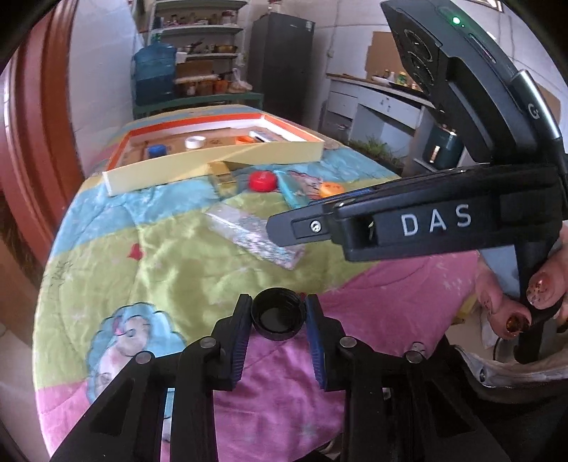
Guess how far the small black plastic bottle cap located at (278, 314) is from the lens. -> 12.0 cm.
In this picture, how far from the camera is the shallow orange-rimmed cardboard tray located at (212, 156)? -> 23.6 cm.
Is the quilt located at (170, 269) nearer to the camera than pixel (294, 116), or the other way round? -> The quilt located at (170, 269).
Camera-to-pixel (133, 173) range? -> 19.7 cm.
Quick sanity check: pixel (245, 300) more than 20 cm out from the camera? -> No.
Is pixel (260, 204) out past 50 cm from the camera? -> No.
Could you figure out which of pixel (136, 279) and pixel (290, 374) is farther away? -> Pixel (136, 279).
